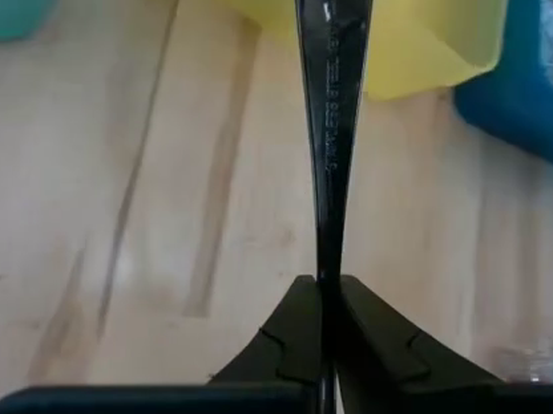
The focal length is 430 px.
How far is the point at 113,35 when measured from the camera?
19.3 cm

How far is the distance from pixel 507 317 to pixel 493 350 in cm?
2.7

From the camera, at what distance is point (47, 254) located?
0.169 metres

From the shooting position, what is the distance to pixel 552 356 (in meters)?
0.307

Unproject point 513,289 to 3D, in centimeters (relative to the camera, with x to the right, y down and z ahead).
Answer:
(16.8, 5.9, 29.8)

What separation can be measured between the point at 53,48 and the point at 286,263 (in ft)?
0.460

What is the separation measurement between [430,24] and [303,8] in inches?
8.61

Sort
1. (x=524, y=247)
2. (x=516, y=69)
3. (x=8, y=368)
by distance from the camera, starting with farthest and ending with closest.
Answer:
(x=524, y=247), (x=516, y=69), (x=8, y=368)

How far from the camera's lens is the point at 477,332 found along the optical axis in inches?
10.85

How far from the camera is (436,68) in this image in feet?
0.694

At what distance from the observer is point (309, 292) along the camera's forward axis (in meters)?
0.094

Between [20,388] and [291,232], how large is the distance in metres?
0.132

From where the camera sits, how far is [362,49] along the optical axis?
91 millimetres

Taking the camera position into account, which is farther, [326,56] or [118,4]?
[118,4]

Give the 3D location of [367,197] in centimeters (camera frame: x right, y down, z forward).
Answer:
(5.3, -0.6, 24.8)

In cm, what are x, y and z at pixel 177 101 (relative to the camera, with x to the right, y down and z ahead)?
(-4.6, -4.9, 20.3)

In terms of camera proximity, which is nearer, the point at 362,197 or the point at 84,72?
the point at 84,72

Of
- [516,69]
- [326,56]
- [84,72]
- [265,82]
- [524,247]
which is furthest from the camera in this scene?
[524,247]

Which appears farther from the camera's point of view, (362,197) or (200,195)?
(362,197)

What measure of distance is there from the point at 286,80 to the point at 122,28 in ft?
0.275

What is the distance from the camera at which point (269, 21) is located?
0.731 ft

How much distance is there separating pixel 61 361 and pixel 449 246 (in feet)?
0.740

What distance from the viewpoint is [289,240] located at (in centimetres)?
22.0
